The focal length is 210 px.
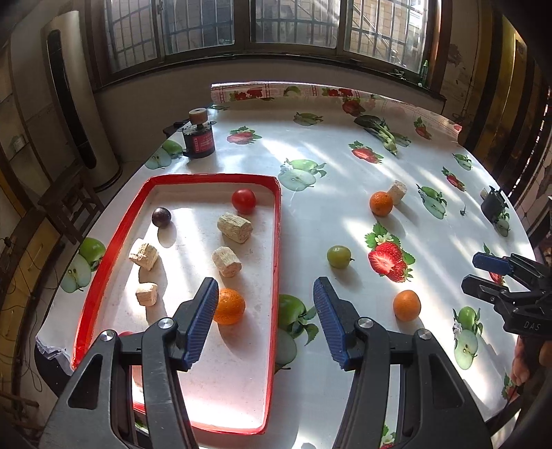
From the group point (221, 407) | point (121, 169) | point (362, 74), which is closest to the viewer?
point (221, 407)

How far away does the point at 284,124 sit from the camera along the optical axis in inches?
18.96

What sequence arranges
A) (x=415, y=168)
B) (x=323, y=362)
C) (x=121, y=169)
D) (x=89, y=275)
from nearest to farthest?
1. (x=323, y=362)
2. (x=89, y=275)
3. (x=415, y=168)
4. (x=121, y=169)

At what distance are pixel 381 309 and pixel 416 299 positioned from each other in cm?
4.2

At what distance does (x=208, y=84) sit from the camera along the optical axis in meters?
1.18

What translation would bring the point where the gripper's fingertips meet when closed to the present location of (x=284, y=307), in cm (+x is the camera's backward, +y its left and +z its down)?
(-7.5, -2.0, 4.7)

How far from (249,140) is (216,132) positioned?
0.306 ft

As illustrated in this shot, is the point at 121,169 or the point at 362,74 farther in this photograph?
the point at 121,169

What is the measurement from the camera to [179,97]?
4.132 ft

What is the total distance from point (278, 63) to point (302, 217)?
1.23 metres

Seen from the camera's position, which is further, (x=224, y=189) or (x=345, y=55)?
(x=345, y=55)

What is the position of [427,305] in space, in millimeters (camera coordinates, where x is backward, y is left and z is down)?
(-193, -200, 97)

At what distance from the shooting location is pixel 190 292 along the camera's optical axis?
212mm

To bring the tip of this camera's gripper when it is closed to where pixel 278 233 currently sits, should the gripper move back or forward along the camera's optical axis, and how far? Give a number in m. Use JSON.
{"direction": "forward", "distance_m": 0.098}

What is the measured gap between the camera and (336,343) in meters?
0.07

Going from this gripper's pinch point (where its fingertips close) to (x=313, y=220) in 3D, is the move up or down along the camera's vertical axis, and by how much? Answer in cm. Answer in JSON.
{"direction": "up", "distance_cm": 4.3}

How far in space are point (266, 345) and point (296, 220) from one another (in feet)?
0.54

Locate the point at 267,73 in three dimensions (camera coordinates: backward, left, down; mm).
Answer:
(-1080, -13, -956)

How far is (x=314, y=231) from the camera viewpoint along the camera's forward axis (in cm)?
26.8

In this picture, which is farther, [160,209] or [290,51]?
[290,51]

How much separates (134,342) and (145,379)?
0.087 feet

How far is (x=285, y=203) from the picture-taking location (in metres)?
0.30

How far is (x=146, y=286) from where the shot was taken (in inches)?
7.47

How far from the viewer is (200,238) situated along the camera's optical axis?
25.7 cm

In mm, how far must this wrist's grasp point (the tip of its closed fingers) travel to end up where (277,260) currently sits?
78

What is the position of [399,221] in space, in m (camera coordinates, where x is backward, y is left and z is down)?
(-0.279, -0.204, -0.008)

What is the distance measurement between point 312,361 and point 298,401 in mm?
43
